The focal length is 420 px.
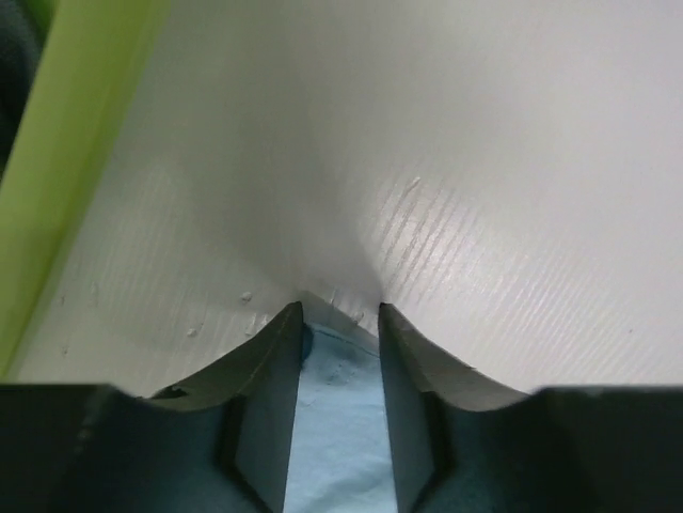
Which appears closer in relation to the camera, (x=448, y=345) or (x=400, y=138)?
(x=400, y=138)

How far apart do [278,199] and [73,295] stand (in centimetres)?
7.8

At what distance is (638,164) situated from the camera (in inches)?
5.21

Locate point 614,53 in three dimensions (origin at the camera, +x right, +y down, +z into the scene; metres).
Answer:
(0.079, -0.060, 0.117)

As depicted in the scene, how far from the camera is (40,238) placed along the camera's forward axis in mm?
128

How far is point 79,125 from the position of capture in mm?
116

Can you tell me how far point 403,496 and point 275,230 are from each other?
0.08 m

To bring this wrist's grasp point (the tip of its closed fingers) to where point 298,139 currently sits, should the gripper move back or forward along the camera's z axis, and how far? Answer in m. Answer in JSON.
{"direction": "back", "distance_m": 0.026}

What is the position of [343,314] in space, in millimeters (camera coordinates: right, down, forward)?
(1, 18, 151)

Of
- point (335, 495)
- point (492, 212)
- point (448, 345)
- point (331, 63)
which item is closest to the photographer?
point (331, 63)

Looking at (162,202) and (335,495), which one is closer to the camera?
(162,202)

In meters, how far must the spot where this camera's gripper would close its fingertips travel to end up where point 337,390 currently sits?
0.04

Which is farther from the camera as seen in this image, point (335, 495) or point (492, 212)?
point (335, 495)

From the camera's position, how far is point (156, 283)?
141 mm

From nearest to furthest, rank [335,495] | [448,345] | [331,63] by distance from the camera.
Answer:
[331,63]
[448,345]
[335,495]

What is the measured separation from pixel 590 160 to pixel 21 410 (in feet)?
0.50

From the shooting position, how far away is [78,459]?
0.03 metres

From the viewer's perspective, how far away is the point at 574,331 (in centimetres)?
16.2

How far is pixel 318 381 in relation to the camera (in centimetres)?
16.4

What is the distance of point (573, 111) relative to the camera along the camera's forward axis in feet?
0.41

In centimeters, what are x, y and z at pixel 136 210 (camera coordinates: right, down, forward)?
(-6.4, -1.7, 13.0)

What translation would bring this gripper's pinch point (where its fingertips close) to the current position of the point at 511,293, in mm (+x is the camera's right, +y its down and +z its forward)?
(65, -7, 3)

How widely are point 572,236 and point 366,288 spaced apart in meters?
0.07

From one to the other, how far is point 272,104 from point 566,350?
14.5cm

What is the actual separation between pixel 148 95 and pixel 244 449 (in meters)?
0.10

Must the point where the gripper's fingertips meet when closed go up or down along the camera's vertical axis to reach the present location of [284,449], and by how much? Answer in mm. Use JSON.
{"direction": "down", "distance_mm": 33}

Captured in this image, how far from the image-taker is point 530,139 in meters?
0.13
